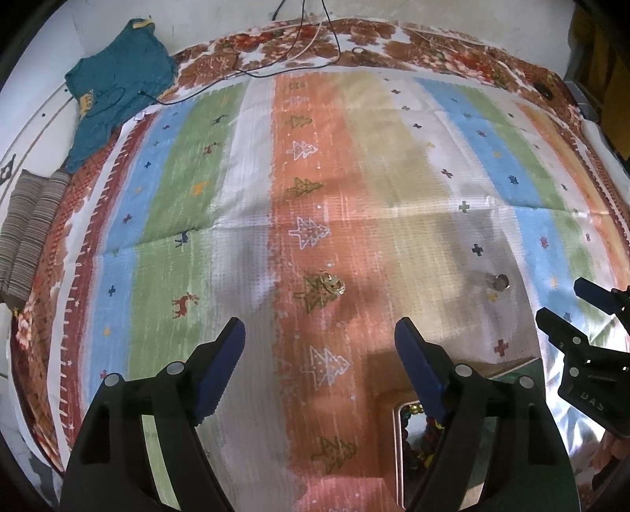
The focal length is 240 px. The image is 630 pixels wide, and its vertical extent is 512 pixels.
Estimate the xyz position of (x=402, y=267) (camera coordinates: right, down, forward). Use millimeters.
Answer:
(84, 8, 236)

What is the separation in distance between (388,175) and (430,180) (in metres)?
0.056

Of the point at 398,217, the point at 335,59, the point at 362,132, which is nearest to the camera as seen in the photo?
the point at 398,217

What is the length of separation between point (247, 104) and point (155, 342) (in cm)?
40.6

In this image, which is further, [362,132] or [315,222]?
[362,132]

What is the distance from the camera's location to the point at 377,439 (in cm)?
16.5

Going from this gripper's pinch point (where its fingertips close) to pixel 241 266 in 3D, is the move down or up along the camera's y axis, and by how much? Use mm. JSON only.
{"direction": "up", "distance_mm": 28}

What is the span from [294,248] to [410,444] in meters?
0.224

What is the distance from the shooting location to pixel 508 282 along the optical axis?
21.7cm

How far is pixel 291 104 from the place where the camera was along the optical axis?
0.352 meters

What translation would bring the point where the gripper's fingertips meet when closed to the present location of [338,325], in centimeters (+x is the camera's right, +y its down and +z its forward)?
(1.8, 2.4, 8.1)

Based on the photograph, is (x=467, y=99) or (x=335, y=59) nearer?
(x=467, y=99)

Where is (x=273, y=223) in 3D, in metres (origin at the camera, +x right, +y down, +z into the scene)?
(-0.050, -0.040, 0.257)

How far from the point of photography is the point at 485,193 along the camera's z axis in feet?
0.871

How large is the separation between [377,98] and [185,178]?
0.353 m

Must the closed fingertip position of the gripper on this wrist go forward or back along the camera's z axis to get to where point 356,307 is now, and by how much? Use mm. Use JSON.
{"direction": "forward", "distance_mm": 90}

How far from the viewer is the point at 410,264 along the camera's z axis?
23.6 centimetres

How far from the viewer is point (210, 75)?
17.81 inches

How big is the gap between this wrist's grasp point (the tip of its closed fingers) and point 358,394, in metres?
0.104

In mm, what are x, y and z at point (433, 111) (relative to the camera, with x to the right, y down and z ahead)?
(211, -274, 349)

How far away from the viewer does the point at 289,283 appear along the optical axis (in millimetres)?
229

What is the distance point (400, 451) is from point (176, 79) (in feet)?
2.847

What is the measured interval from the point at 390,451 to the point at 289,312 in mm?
163

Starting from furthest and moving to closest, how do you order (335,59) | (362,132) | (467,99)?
(335,59), (467,99), (362,132)

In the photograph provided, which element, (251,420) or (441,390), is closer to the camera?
(441,390)

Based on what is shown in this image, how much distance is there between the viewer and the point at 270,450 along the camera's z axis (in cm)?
15.6

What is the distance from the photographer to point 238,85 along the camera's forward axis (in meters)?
0.406
